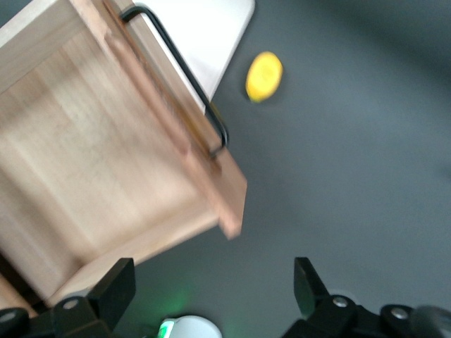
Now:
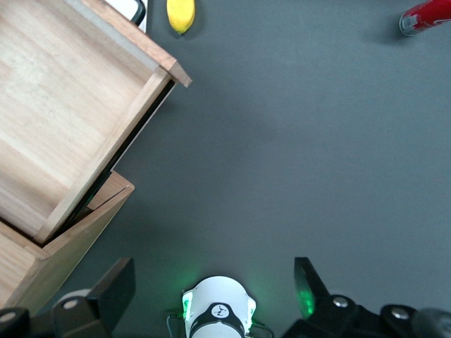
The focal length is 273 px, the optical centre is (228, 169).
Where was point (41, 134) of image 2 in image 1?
[81, 190]
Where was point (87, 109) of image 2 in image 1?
[133, 186]
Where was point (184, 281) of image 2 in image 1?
[168, 307]
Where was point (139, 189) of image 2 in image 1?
hidden
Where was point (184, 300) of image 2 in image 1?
[164, 326]
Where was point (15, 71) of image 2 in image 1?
[74, 126]
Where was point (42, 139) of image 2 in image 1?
[81, 195]
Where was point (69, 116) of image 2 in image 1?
[114, 185]
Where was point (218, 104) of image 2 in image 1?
[263, 176]
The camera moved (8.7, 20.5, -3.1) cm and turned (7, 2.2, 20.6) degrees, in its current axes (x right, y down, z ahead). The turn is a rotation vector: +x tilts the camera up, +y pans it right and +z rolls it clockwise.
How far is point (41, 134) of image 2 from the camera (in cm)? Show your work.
In image 1: (81, 190)
Lens distortion: small
With the camera's turn undone = (81, 190) rotated by (-7, -2.2, -20.6) degrees = (87, 280)
Disparity in y = 280 - 134 = 146 px
Pixels from centre = 280 - 169 = 111 px
Depth = (focal length * move down - pixels from centre * move ahead) / disparity = (273 * 20.5 - 111 * (-3.1)) / 146 = (5596.5 - (-344.1)) / 146 = 5940.6 / 146 = 40.7 cm
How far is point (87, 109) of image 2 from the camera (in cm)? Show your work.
In image 1: (133, 186)
Lens distortion: small
With the camera's turn undone = (133, 186) rotated by (-7, -2.2, -20.6) degrees = (138, 255)
Disparity in y = 255 - 109 = 146 px
Pixels from centre = 255 - 169 = 86 px
Depth = (focal length * move down - pixels from centre * move ahead) / disparity = (273 * 20.5 - 86 * (-3.1)) / 146 = (5596.5 - (-266.6)) / 146 = 5863.1 / 146 = 40.2 cm
